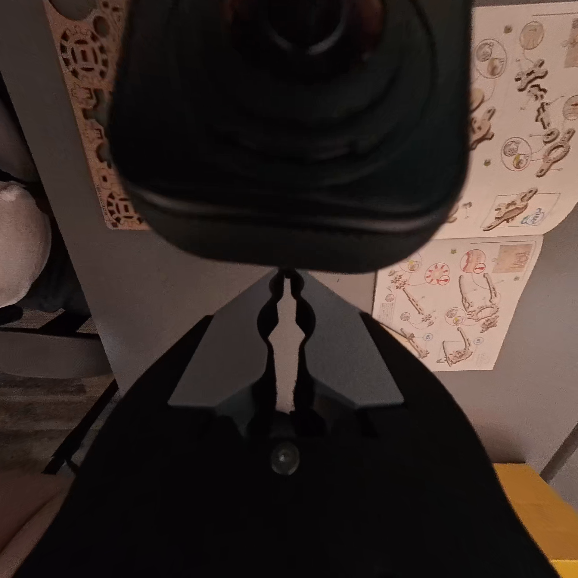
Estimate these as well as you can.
From where the picture was taken, point 399,113 is about 3.8 cm away.
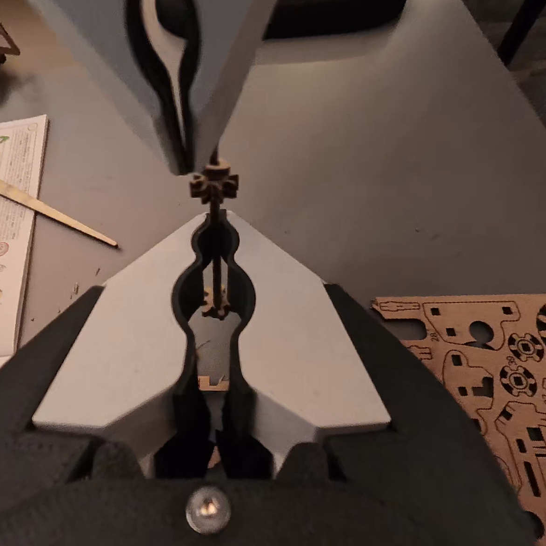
From where the picture was taken, point 509,209 is about 20.6 cm away.
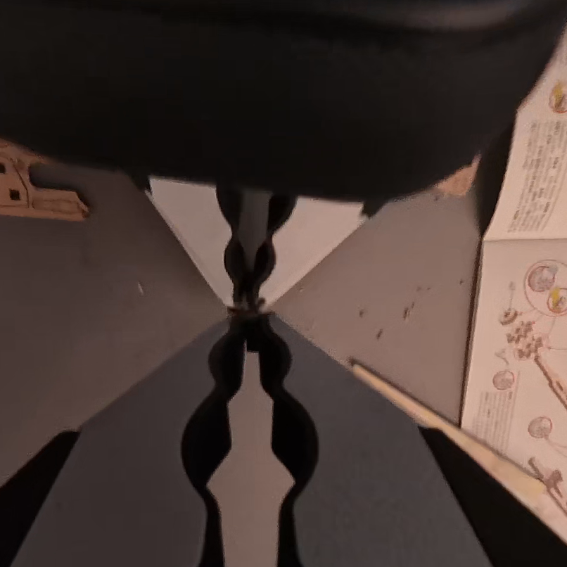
From where the picture was taken, point 7,224 is about 21.2 cm away.
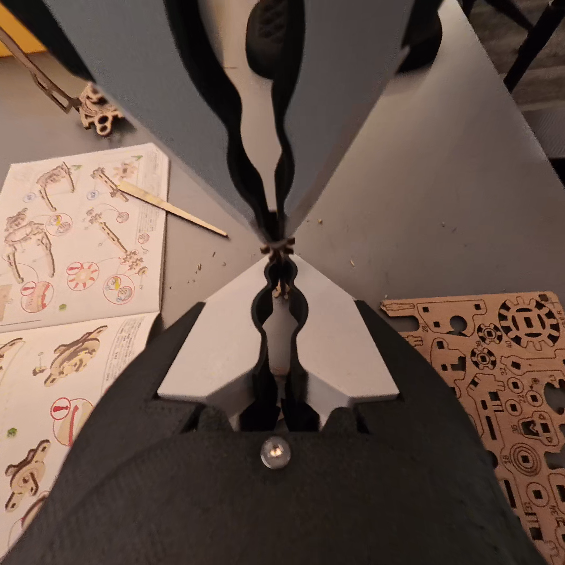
From where the picture was taken, point 339,219 is about 18.1 cm away.
